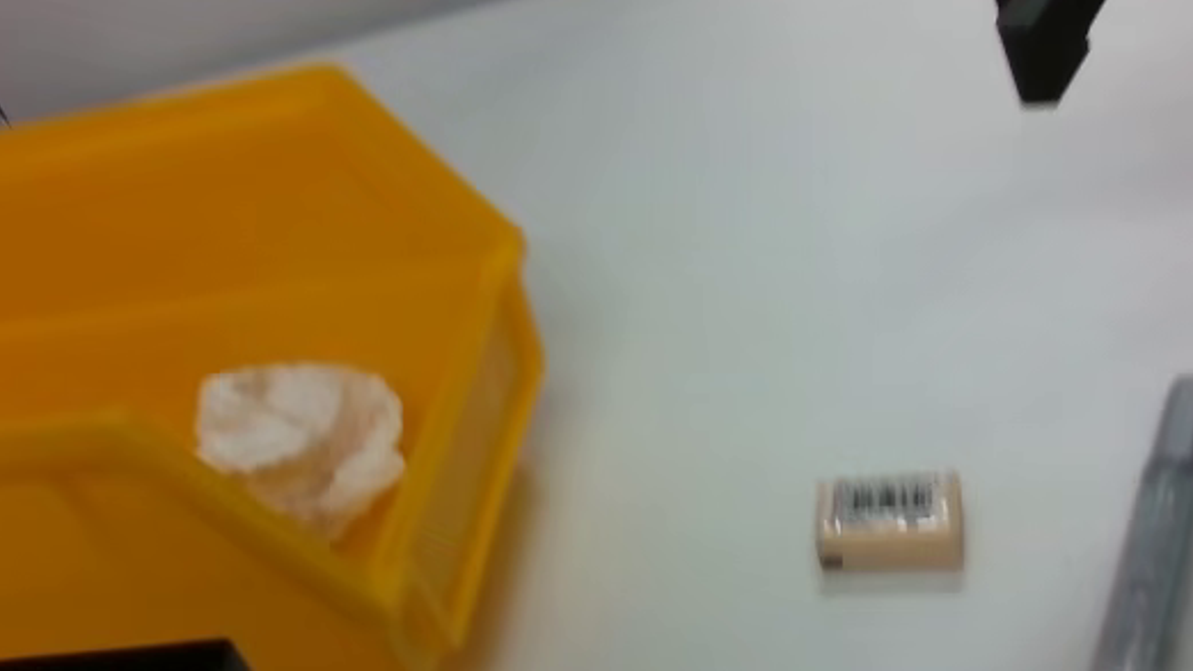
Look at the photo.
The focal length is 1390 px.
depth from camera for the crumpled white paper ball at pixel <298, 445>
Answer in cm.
36.9 cm

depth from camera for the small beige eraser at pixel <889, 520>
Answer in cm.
32.5 cm

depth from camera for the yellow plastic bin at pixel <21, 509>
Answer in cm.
29.1 cm

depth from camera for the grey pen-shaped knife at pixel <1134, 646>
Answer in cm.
28.0 cm

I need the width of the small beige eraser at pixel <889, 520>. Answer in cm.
3.2 cm

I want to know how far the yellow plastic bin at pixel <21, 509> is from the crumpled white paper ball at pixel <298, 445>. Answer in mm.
93 mm

